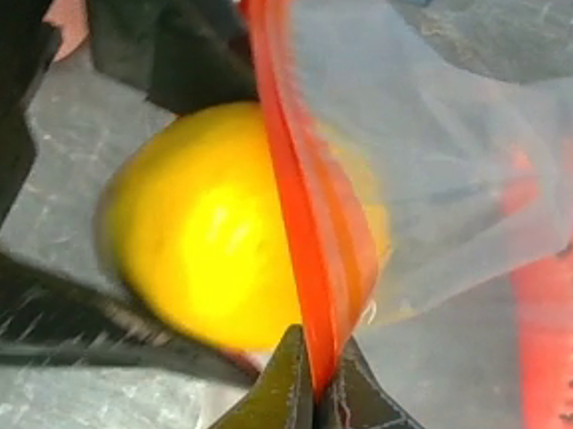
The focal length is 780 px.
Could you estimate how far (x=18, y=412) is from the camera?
40.8 cm

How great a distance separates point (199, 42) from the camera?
18.3 cm

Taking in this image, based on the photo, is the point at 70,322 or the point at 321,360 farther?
the point at 70,322

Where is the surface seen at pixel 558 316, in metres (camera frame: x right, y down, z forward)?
(0.121, 0.046, 0.339)

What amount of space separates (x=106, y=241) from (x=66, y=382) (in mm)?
247

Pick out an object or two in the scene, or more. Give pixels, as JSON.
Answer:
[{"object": "orange zipper strip", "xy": [295, 165]}, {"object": "bag", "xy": [488, 165]}]

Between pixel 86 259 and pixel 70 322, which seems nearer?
pixel 70 322

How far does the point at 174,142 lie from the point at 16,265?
0.154 ft

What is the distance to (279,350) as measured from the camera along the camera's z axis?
0.421ft

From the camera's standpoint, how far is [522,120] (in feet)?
1.212

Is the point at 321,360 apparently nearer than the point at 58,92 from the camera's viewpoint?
Yes

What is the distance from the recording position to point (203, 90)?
0.205 m

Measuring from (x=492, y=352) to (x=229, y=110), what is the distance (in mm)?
211

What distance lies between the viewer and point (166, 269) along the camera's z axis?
0.167 meters

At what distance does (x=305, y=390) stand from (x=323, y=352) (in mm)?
16

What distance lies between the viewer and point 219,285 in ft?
0.535

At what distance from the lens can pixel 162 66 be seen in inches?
8.04

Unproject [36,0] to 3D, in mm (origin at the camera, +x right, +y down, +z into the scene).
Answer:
(-52, -44, 165)
